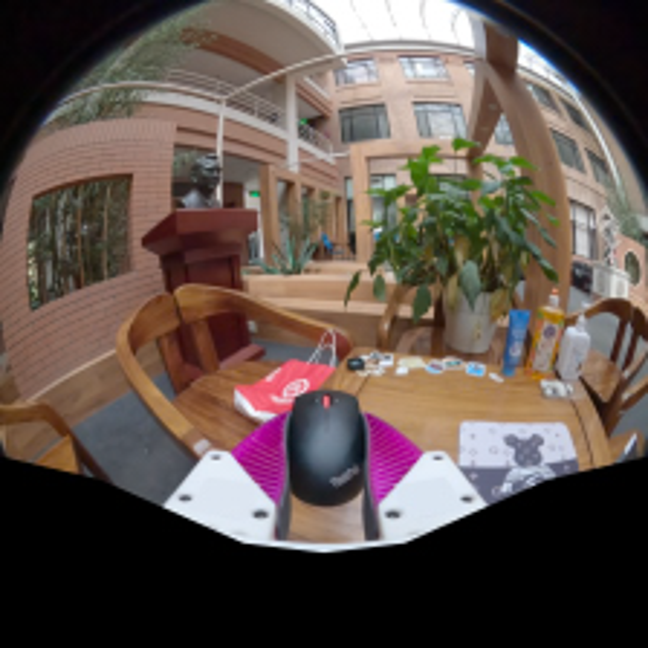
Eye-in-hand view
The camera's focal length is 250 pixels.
The camera sees the spot at column 403, row 276 at a depth of 99 centimetres.
The spot at column 435, row 496 is at a depth of 7 centimetres.
When the spot at column 302, row 151 and the spot at column 522, row 400 are compared by distance to the camera, the closer is the spot at column 522, row 400.
